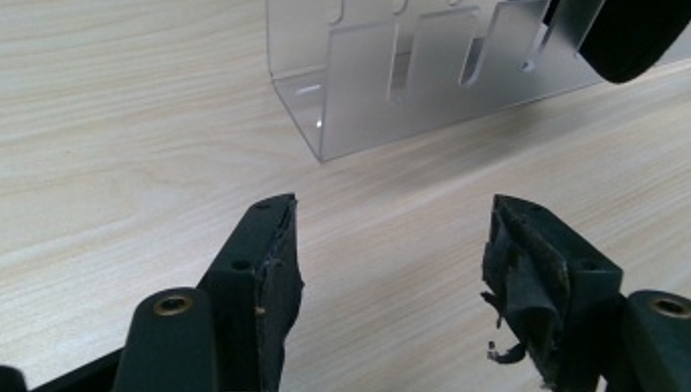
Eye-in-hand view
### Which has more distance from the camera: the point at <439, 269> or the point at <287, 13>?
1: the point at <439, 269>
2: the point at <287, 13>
2

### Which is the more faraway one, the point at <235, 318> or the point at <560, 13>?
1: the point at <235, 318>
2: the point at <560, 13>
2

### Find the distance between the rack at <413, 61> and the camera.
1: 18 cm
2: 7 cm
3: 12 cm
1

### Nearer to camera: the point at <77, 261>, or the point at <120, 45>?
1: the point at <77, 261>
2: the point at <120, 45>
1

